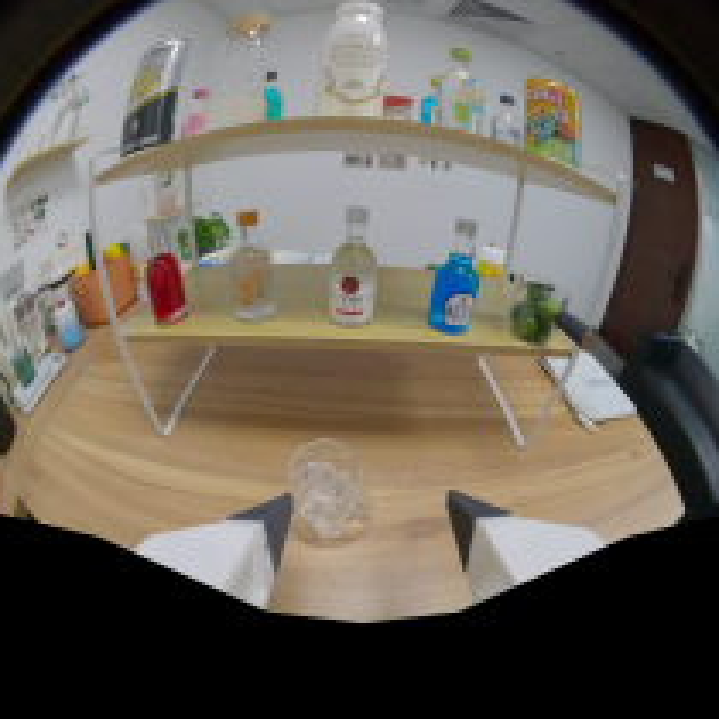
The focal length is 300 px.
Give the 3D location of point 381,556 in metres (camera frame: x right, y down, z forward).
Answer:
(0.020, 0.185, 0.236)

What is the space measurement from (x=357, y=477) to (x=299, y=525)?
74 mm

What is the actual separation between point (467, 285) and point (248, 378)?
0.344 meters

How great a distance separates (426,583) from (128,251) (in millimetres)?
910

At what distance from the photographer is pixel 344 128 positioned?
0.149m

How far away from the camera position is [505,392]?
1.447 feet

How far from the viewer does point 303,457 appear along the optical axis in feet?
0.814

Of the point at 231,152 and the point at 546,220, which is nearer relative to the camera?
the point at 231,152

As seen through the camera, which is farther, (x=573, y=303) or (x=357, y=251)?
(x=573, y=303)

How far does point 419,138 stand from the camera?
0.159m

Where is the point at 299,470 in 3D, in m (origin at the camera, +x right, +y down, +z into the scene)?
(-0.052, 0.097, 0.245)

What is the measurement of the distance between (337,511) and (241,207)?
209.8cm

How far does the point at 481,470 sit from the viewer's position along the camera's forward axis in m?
0.318

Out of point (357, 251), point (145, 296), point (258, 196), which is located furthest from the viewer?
point (258, 196)

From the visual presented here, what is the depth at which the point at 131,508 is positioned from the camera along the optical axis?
229mm

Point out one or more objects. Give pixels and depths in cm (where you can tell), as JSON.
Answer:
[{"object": "wooden worktop", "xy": [409, 433], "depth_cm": 36.8}, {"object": "dark door", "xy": [659, 227]}, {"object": "black office chair", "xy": [696, 405]}, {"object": "vent", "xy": [487, 8]}]

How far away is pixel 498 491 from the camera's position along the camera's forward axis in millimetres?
294

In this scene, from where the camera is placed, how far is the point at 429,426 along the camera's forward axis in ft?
1.240
